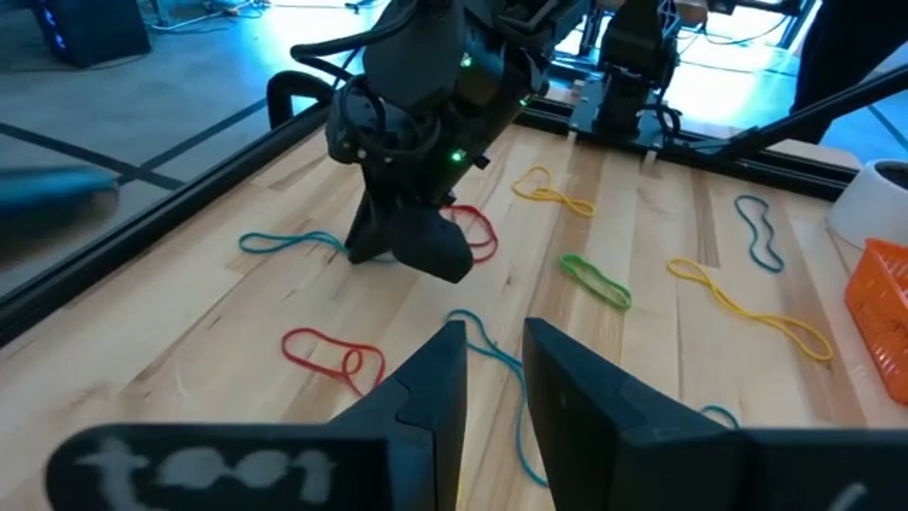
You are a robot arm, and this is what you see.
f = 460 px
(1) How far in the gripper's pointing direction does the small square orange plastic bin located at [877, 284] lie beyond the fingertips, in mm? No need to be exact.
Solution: About 261 mm.
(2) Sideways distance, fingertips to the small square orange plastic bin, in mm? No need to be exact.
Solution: 346 mm right.
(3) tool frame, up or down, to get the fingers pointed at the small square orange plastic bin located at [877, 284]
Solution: Down.
